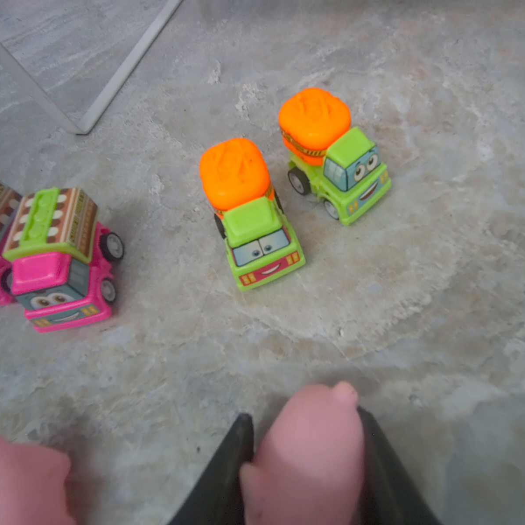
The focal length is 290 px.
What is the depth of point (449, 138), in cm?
15.0
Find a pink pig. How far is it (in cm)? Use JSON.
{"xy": [301, 482], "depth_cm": 7.0}
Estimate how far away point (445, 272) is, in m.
0.119
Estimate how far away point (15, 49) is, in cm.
26.9
